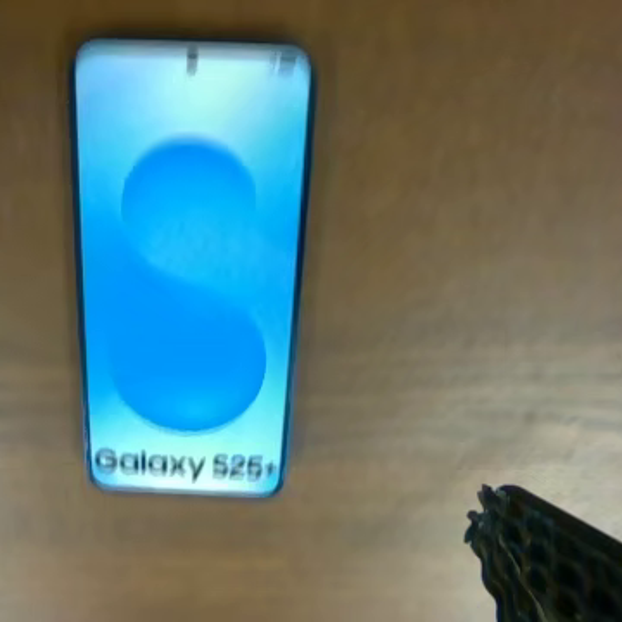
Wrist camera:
Input: Is the phone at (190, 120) within 0.02 meters of the gripper's line of approach? Reply YES or NO.
Output: NO.
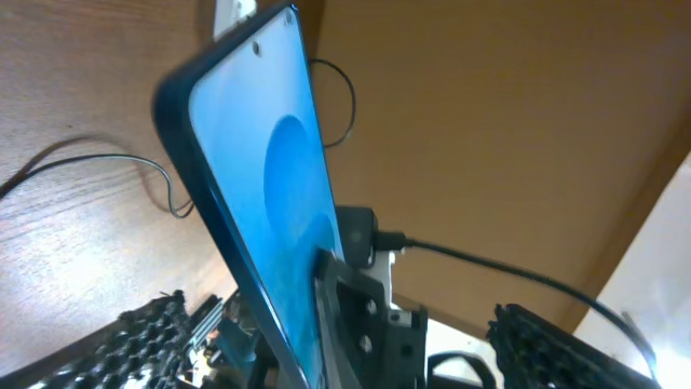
Input: Is the phone within 0.026 meters of the gripper's line of approach? Reply YES or NO.
Output: NO.
